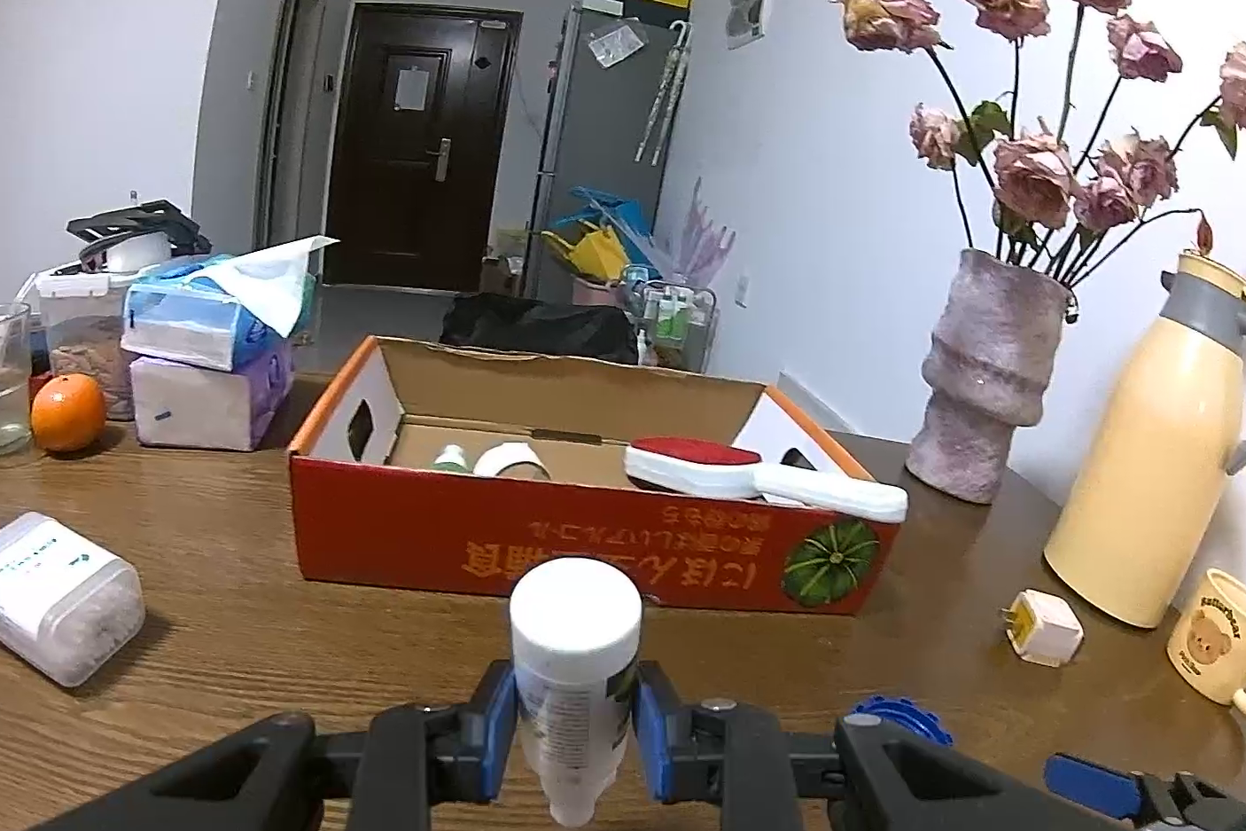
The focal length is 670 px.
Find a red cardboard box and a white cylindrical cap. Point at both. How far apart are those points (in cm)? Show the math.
Red cardboard box: at (376, 520), depth ~ 30.9 cm
White cylindrical cap: at (578, 612), depth ~ 11.8 cm
Gap across the image ~ 9.8 cm
Depth gap = 30.9 - 11.8 = 19.1 cm
Straight-line distance = sqrt(gap across the image**2 + depth gap**2) = sqrt(9.8**2 + 19.1**2) = 21.5 cm
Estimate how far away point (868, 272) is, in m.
1.215
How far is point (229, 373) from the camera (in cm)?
40.5
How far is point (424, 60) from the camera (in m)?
3.676
